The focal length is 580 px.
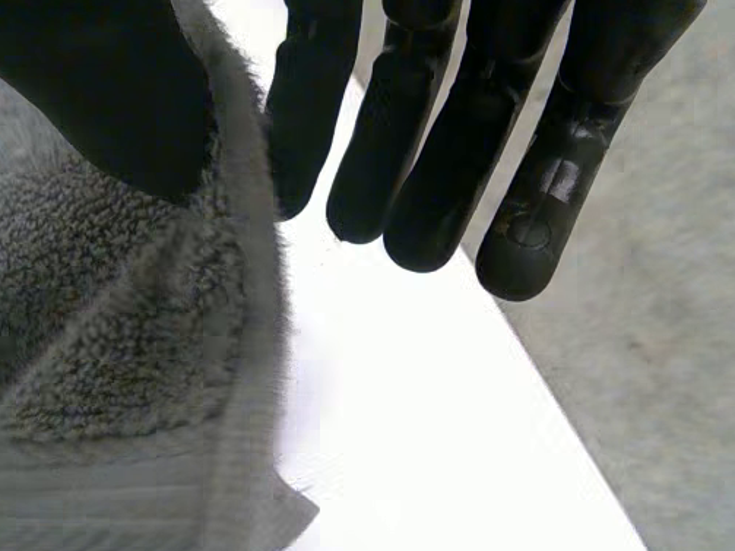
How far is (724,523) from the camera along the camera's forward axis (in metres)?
0.607

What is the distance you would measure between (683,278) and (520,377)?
0.631ft

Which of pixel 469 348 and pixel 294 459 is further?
pixel 469 348

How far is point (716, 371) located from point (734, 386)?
0.79 inches

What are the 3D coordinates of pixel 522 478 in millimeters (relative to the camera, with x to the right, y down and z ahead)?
(155, 204, 582)

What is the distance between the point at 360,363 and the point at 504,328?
232 millimetres

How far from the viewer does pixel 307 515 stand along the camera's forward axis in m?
0.427

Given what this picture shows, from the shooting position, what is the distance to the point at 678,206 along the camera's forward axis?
0.574 meters

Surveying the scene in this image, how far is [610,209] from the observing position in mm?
606

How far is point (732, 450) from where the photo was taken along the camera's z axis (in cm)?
58.9

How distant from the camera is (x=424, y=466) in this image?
0.512 m

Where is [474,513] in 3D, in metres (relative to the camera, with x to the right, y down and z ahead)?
(0.097, 0.217, 0.526)

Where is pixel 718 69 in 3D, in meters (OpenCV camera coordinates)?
(0.318, -0.187, 0.538)

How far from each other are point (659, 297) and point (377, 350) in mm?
299

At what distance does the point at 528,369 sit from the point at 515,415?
7.2cm

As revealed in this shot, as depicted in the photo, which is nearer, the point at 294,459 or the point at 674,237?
the point at 294,459

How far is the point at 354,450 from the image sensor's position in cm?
47.4

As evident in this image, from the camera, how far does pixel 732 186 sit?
1.801 feet

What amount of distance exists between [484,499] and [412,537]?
0.318 ft

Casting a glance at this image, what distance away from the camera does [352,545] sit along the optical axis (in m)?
0.440
